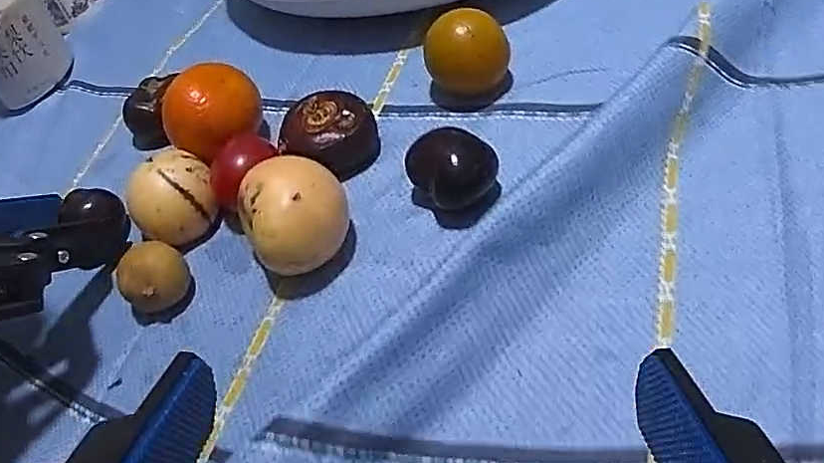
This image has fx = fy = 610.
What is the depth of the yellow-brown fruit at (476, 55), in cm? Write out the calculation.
Actual size ~ 3.7 cm
Endpoints: (423, 59), (510, 54)
Size in the image = sqrt((510 - 423)**2 + (59 - 54)**2) = 87 px
Distance from the camera = focal length * actual size / size in the image = 610 * 3.7 / 87 = 25.9 cm
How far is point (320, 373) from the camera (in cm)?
19.0
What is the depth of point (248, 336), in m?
0.21
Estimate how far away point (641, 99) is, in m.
0.21
